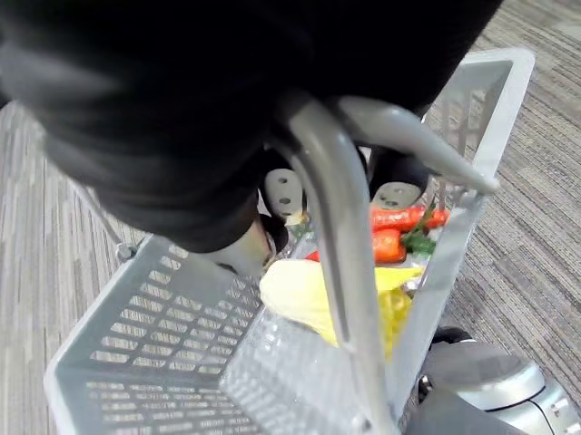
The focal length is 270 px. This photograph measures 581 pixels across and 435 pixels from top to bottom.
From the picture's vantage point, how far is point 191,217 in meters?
0.068

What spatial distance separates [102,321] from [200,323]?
0.103m

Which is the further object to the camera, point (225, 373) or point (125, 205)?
point (225, 373)

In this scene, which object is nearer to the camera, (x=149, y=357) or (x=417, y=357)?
(x=417, y=357)

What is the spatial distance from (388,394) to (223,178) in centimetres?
12.8

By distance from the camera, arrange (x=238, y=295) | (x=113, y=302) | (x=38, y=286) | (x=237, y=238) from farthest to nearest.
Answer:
(x=38, y=286) > (x=238, y=295) > (x=113, y=302) > (x=237, y=238)

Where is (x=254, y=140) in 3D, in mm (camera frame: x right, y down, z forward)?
(-6, -19, 60)

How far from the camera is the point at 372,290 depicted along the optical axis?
72 millimetres

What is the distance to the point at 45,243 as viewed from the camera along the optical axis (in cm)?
101.8

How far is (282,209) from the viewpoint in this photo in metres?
0.098

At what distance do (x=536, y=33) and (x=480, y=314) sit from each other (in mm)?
679

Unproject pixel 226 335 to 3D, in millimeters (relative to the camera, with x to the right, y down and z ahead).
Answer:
(-74, 141, 357)

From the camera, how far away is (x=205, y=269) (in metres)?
0.296

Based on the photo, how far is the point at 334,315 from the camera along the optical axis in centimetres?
8.0

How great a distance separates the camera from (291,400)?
1.130 feet

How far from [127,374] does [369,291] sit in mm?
291

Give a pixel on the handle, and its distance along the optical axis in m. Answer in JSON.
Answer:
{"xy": [335, 236], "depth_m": 0.061}

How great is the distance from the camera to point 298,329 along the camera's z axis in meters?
0.374

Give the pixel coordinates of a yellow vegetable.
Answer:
(318, 294)
